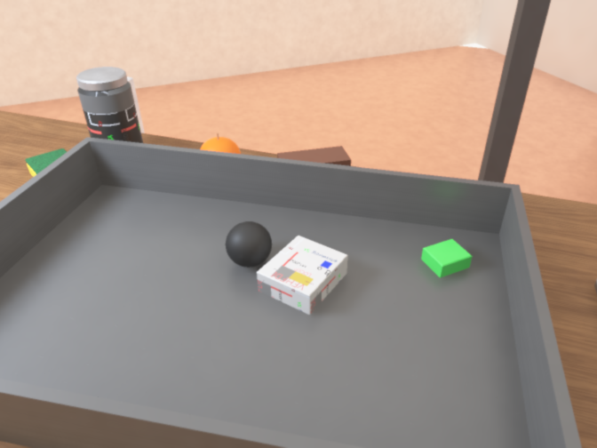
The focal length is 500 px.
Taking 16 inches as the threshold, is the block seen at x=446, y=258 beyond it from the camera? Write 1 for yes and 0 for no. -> 1
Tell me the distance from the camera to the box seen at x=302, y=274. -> 21.7 inches
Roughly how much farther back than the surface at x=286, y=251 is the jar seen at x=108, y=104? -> 6.3 inches
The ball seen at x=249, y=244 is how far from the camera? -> 22.5 inches
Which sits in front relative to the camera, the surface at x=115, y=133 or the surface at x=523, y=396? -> the surface at x=523, y=396
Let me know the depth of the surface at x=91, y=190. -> 29.4 inches
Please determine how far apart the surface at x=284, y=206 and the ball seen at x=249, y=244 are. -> 6.0 inches
